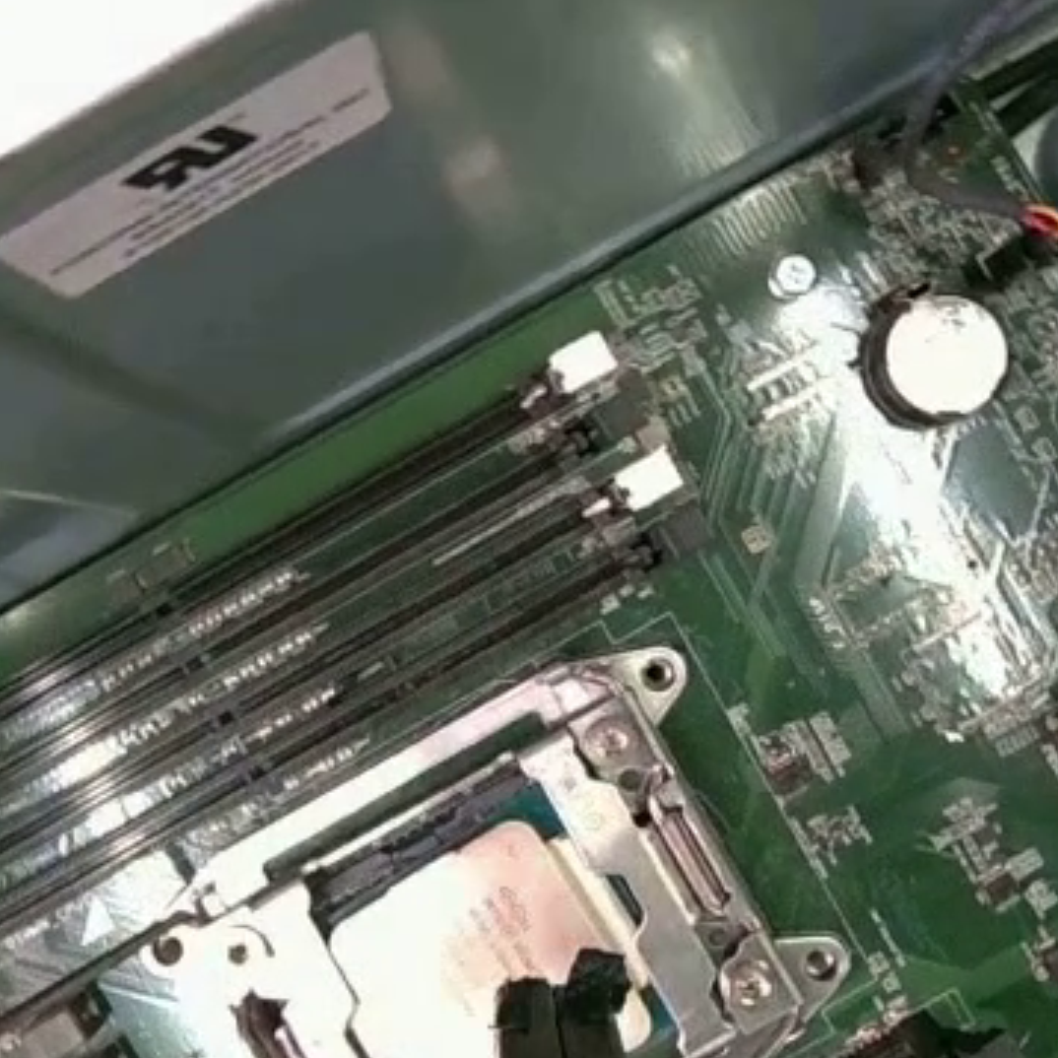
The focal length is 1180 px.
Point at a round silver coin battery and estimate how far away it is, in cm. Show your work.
Position in the image: (932, 350)
Endpoints: (870, 394), (1002, 328)
Apparent size = sqrt((1002 - 870)^2 + (394 - 328)^2) = 148 px
Real size ≈ 2.3 cm
Distance from the camera = focal length * real size / apparent size = 1180 * 2.3 / 148 = 18.3 cm
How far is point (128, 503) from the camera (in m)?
0.18
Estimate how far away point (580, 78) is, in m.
0.11
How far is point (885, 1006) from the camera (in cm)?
19.9
